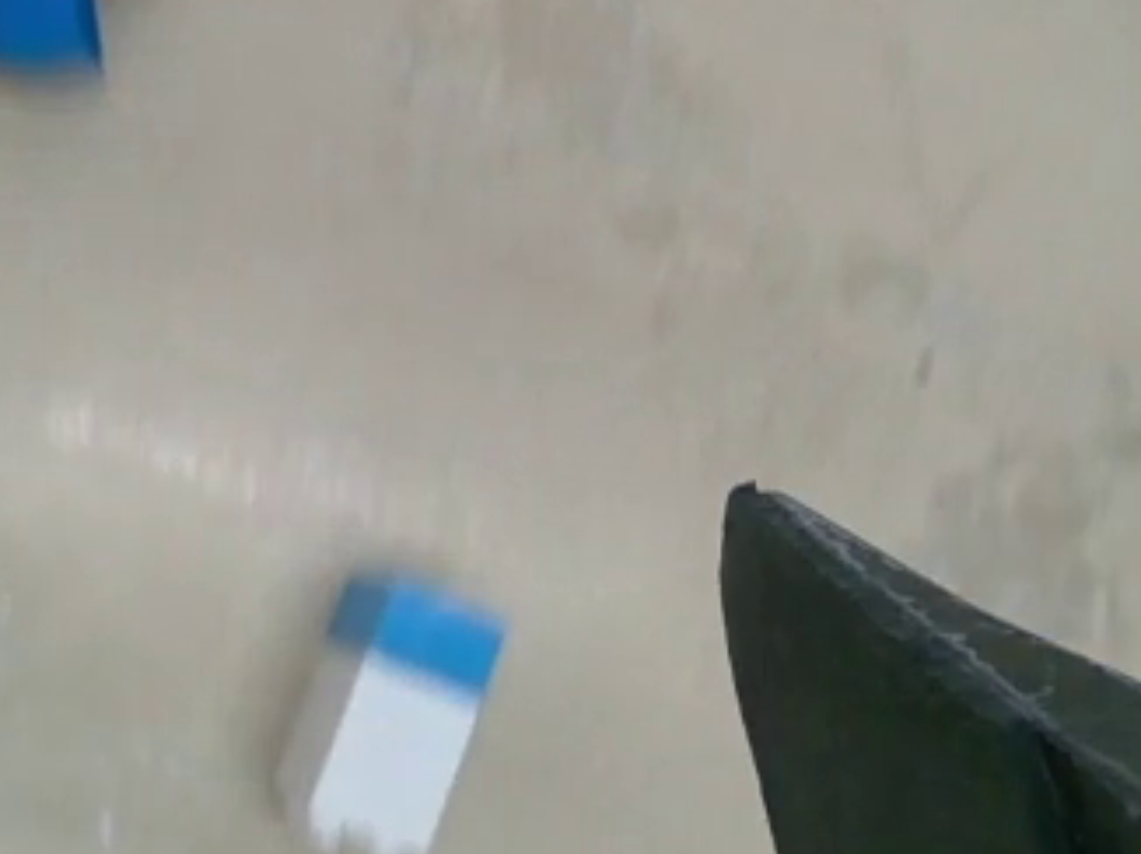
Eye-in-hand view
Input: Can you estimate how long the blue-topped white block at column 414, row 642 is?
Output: 6.2 cm
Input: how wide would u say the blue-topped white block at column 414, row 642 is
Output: 4.0 cm
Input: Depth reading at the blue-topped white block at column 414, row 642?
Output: 35.7 cm
